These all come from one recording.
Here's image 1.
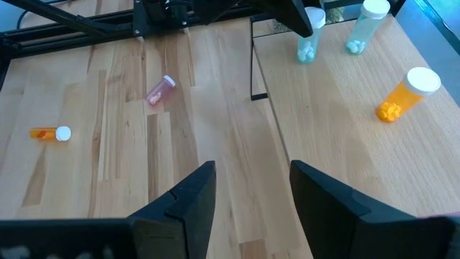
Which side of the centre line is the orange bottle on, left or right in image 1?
Right
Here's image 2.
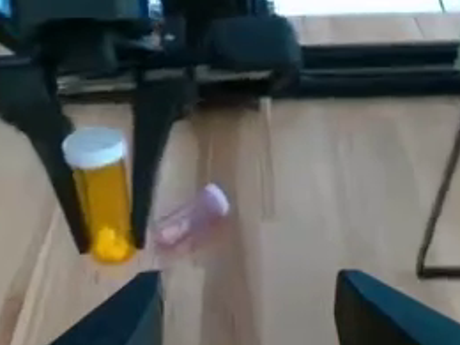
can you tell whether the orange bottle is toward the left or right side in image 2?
Left
